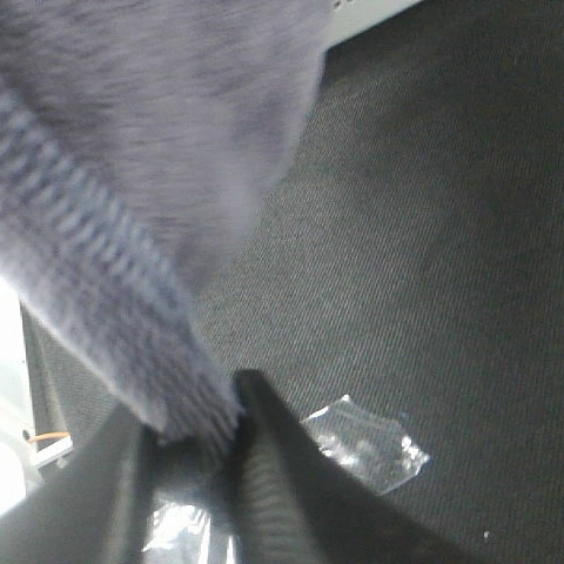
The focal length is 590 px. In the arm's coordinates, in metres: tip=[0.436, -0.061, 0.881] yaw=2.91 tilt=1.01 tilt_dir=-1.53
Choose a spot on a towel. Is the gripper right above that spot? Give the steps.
Towel: pixel (55, 141)
Spot straight below the gripper: (196, 414)
Gap right in the picture ≈ -0.002 m
Gap up in the picture ≈ 0.027 m
Picture right, in the arm's axes = (cos(yaw), sin(yaw)) = (cos(2.91), sin(2.91)) = (-0.973, 0.230)
Picture up, in the arm's axes = (-sin(yaw), cos(yaw)) = (-0.230, -0.973)
Move = gap right * picture right + gap up * picture up = -0.002 * (-0.973, 0.230) + 0.027 * (-0.230, -0.973) = (-0.004, -0.027) m
Target = tip + move = (0.436, -0.061) + (-0.004, -0.027) = (0.432, -0.088) m
Distance to move = sqrt((-0.004)^2 + (-0.027)^2) = 0.027 m
Lined up (within 0.02 m)? 0.027 >= 0.02, so no
